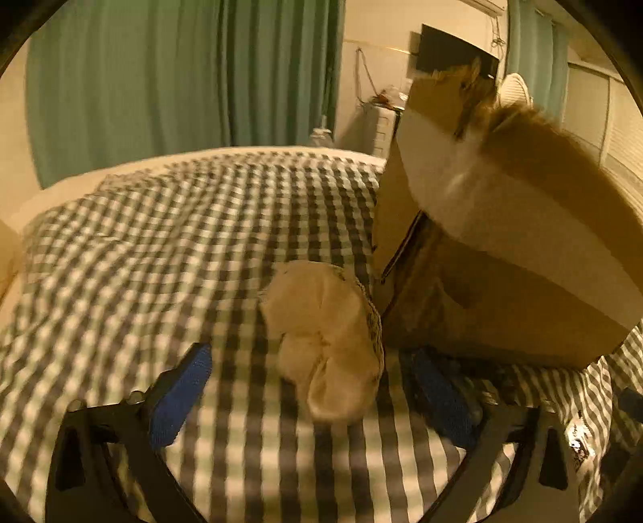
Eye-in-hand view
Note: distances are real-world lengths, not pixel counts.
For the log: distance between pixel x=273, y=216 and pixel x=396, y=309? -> 0.169 m.
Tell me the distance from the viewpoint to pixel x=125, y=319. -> 0.149 m.
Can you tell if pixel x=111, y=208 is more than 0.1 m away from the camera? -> Yes.
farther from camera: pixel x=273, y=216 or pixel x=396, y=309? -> Pixel x=273, y=216.
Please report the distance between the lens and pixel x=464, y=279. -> 0.077 m.
